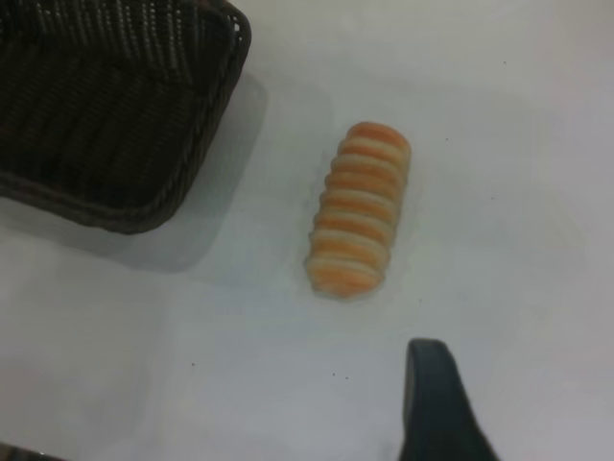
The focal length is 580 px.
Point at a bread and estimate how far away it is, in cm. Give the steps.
Pixel: (355, 223)
Edges: (339, 297), (376, 124)
Size in the image = √((376 − 339)² + (297 − 124)²) = 177 px
Physical size ≈ 14.3 cm
Depth = focal length × physical size ÷ size in the image = 580 × 14.3 ÷ 177 = 46.9 cm
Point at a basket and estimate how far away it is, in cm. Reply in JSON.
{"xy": [116, 86], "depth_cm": 53.7}
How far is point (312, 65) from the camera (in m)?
0.546
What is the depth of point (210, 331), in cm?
45.6
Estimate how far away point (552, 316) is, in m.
0.451
